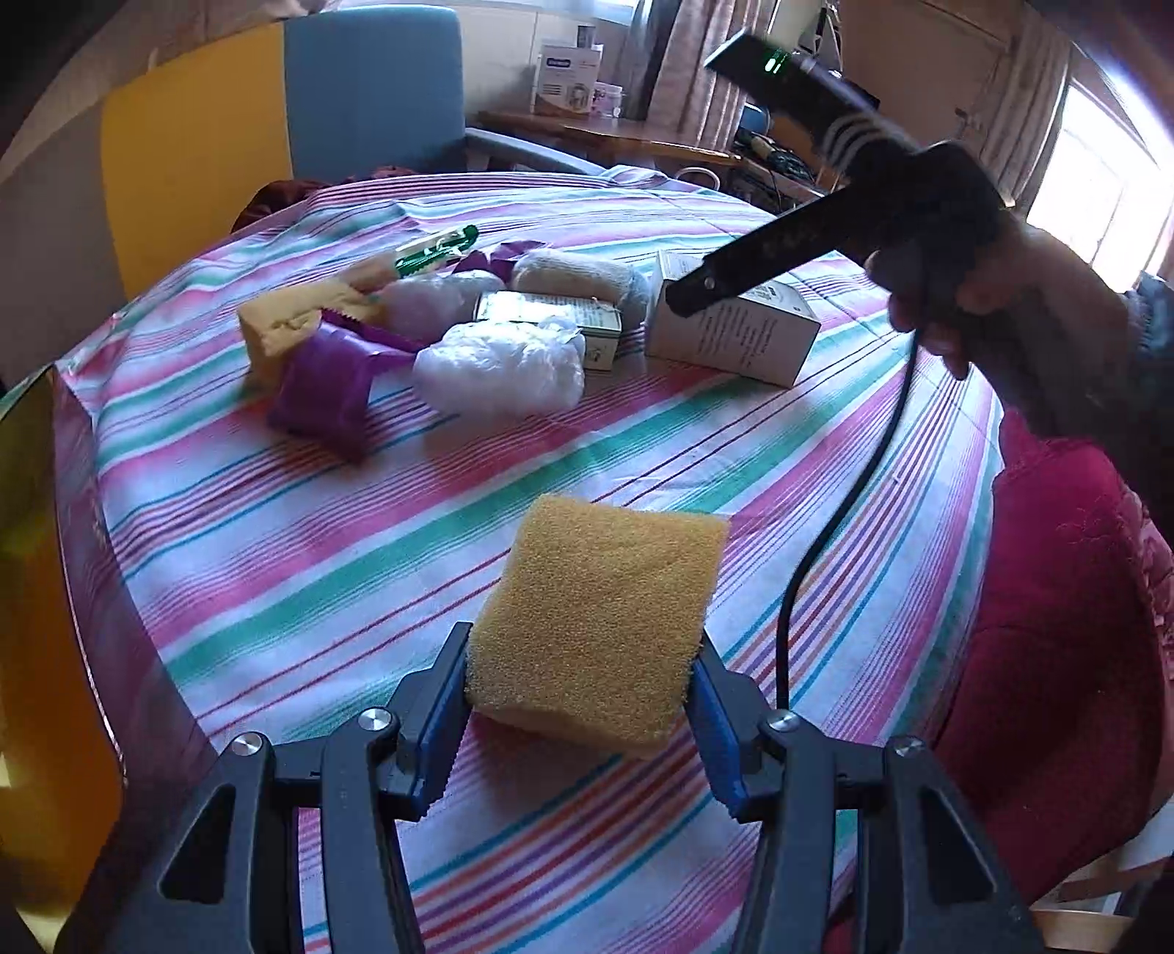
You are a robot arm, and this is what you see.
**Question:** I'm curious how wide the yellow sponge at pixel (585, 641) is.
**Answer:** 52 mm

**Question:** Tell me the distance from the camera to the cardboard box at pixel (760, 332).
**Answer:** 225 mm

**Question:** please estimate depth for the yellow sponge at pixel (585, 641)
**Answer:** 104 mm

